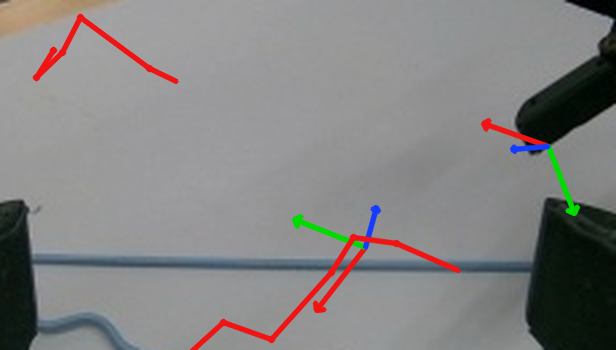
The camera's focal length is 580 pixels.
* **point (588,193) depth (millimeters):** 365
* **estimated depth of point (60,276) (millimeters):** 262
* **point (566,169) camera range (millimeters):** 380
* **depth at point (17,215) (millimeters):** 84
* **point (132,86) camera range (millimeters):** 388
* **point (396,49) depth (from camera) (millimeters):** 469
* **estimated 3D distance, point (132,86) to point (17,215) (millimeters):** 320
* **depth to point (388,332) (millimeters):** 270
